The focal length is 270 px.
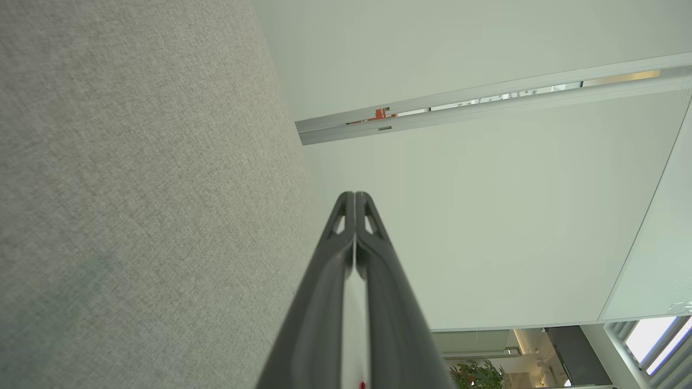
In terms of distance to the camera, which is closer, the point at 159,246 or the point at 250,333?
the point at 159,246

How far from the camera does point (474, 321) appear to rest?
1.099 meters

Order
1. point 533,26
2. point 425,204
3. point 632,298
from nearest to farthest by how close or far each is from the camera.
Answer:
point 533,26 → point 425,204 → point 632,298

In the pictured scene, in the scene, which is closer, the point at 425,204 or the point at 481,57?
the point at 481,57

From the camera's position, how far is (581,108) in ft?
2.103

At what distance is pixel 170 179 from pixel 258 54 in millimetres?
210

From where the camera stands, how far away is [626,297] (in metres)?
0.967

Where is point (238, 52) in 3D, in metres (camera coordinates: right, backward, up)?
(-0.113, -0.267, 0.131)

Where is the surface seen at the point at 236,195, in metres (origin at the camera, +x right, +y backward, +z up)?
(-0.098, -0.228, -0.012)

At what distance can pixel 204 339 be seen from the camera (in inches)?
6.88

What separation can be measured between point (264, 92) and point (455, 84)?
0.498m

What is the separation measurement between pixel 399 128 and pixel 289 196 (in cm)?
46.0

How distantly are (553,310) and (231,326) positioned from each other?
4.246ft

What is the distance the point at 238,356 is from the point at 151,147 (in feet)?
0.559

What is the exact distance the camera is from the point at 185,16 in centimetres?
19.8

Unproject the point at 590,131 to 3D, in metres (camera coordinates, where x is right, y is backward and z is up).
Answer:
(0.623, -0.668, 0.128)

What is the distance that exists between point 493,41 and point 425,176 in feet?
1.198

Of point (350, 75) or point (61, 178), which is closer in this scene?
point (61, 178)

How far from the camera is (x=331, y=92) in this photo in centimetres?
67.2

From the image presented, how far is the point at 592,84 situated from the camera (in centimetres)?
61.2

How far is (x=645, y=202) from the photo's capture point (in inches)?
29.88

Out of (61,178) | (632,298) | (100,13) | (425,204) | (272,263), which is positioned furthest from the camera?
(632,298)

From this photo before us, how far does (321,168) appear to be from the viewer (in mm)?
789
